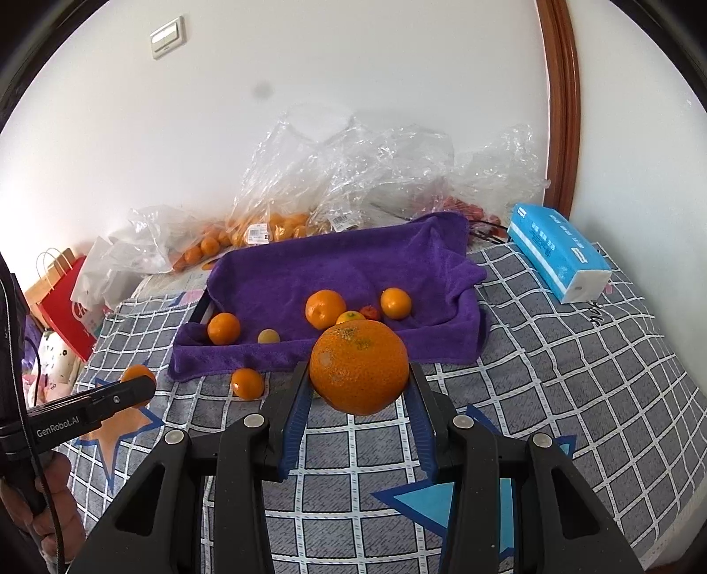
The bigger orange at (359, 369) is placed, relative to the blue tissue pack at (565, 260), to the left in this shot.
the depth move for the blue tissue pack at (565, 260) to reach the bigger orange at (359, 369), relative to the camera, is closer
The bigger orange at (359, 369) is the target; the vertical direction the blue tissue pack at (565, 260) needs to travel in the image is down.
